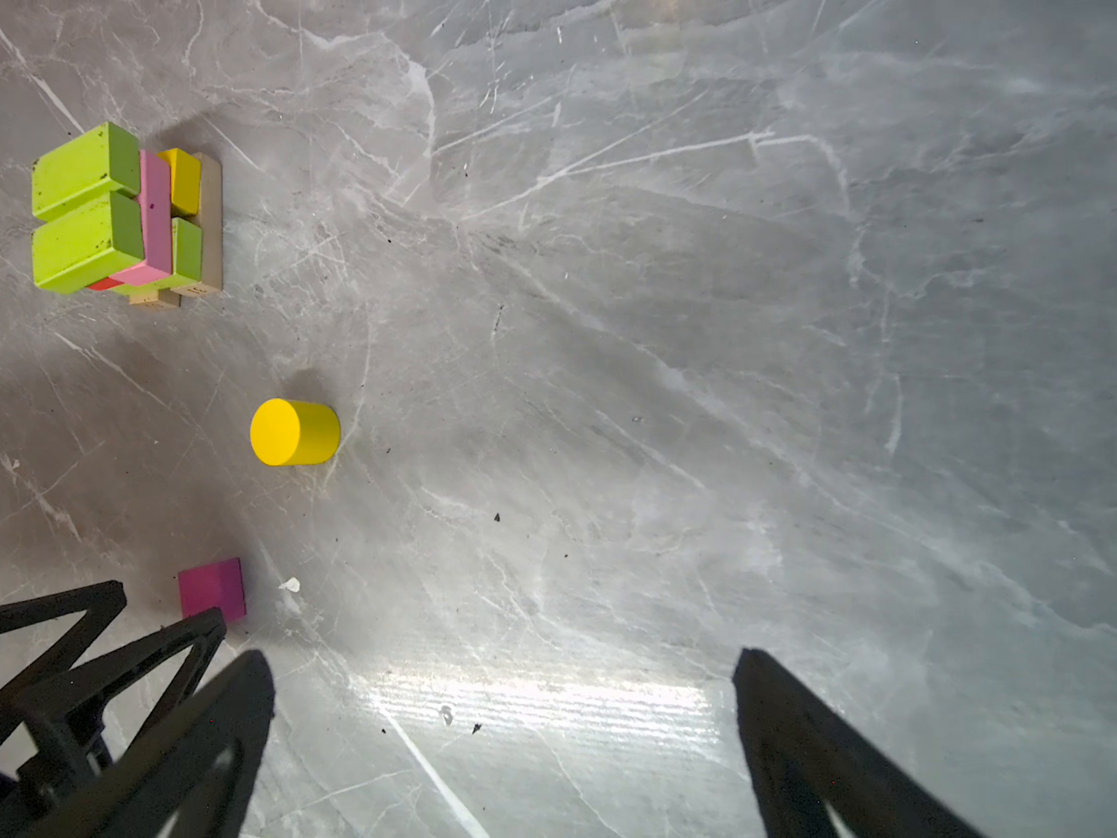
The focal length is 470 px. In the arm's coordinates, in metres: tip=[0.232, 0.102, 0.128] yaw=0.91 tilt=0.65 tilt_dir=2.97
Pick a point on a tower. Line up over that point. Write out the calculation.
Tower: pixel (114, 210)
Where the gripper would land: (586, 555)
Offset right in the image: about -0.217 m
Offset up in the image: about 0.154 m
Image right, in the arm's axes = (cos(yaw), sin(yaw)) = (cos(0.91), sin(0.91)) = (0.614, 0.790)
Image up, in the arm's axes = (-sin(yaw), cos(yaw)) = (-0.790, 0.614)
Move = offset right * image right + offset up * image up = -0.217 * (0.614, 0.790) + 0.154 * (-0.790, 0.614) = (-0.255, -0.077) m
New position = tip + move = (0.232, 0.102) + (-0.255, -0.077) = (-0.023, 0.025) m
Distance to move = sqrt((-0.255)^2 + (-0.077)^2) = 0.266 m
Lined up to begin with (within 0.02 m)? 0.266 >= 0.02, so no
